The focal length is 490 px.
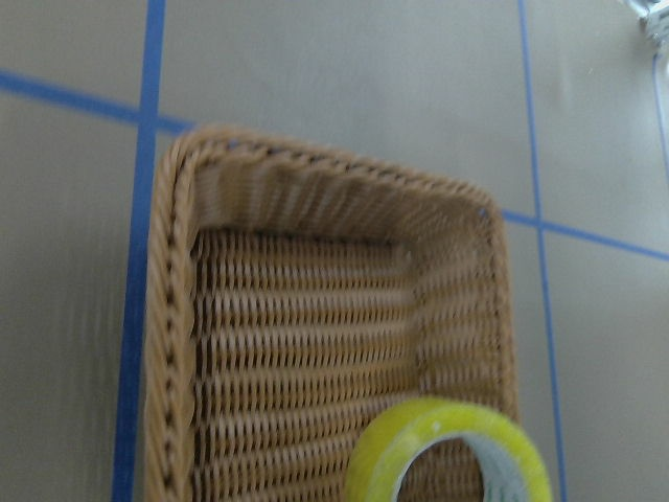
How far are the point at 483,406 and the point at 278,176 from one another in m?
0.217

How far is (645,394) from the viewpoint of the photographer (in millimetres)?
668

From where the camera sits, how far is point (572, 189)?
66.7 cm

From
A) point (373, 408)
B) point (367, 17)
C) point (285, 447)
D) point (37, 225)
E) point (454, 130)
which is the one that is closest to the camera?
point (37, 225)

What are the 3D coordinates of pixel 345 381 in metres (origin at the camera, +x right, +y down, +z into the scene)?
(0.008, 0.091, 0.346)

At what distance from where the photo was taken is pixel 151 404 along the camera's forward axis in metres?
0.230

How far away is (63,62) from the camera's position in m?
0.300

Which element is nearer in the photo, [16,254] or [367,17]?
[16,254]

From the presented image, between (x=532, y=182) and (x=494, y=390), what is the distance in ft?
1.158

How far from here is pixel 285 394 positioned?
0.317 metres

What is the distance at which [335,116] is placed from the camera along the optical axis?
16.99 inches

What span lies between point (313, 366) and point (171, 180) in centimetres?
15.8

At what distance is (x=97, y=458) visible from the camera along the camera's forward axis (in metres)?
0.263

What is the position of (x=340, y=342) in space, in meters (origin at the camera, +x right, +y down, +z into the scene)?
(0.004, 0.064, 0.349)

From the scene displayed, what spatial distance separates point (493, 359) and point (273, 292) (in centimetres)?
16.4

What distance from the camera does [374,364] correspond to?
364 millimetres

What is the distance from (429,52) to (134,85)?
0.338m

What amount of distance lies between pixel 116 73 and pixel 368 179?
18.0 cm

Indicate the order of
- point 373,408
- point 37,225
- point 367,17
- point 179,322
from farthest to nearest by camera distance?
point 367,17, point 373,408, point 37,225, point 179,322

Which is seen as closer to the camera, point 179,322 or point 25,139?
point 179,322

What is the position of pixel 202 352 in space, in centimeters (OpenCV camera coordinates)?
(-7.9, 6.0, 29.0)

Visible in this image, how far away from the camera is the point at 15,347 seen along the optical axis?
0.829ft

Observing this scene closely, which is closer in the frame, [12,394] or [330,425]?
[12,394]
